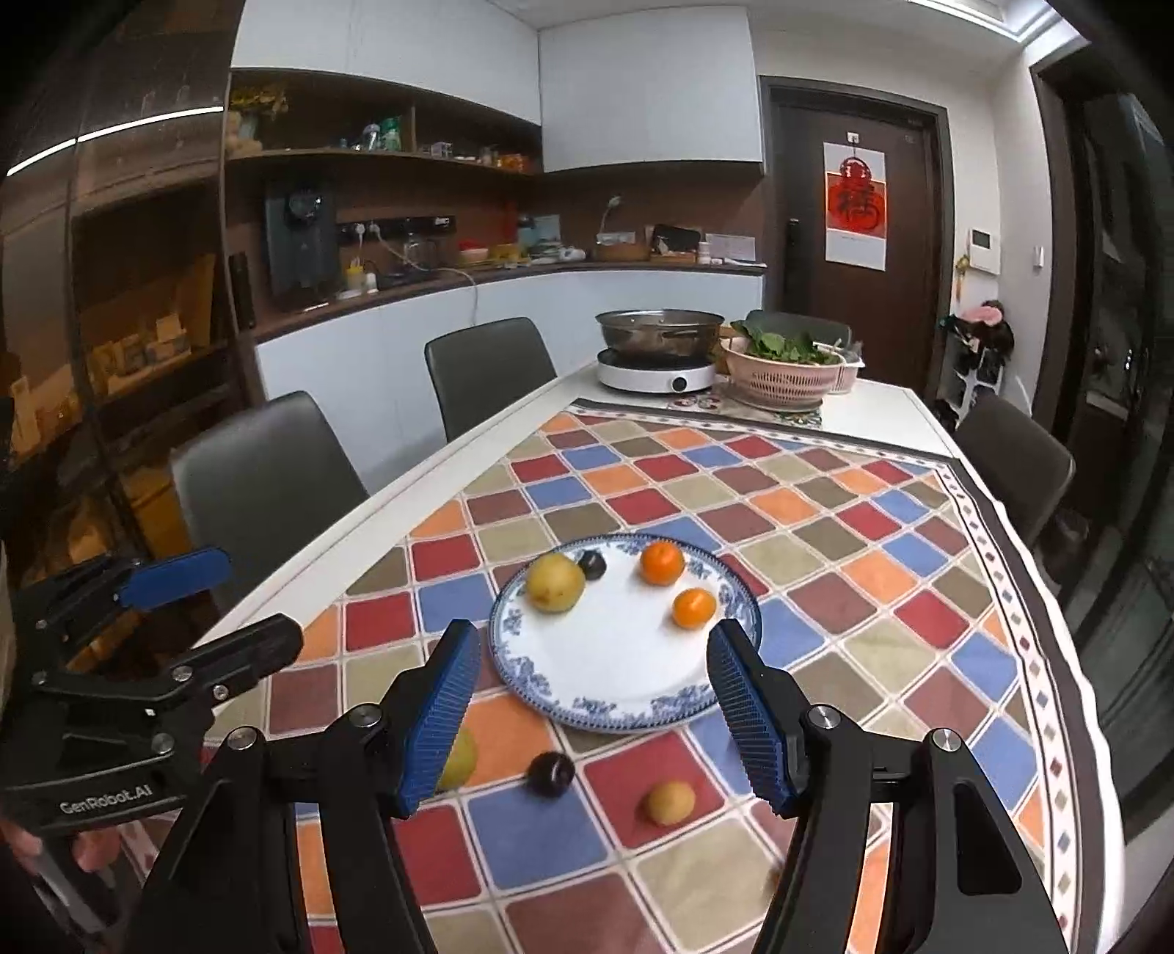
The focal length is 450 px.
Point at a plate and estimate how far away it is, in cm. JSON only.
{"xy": [609, 664], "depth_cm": 32.3}
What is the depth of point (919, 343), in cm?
179.9
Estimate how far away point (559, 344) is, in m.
1.926
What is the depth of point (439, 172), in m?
1.402
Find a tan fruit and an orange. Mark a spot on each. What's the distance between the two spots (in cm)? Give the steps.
Tan fruit: at (556, 581), depth ≈ 35.2 cm
Orange: at (695, 607), depth ≈ 33.8 cm
Gap in the image plane ≈ 10.9 cm
Depth gap = 35.2 - 33.8 = 1.4 cm
Distance = sqrt(gap in the image plane^2 + depth gap^2) = sqrt(10.9^2 + 1.4^2) = 11.0 cm
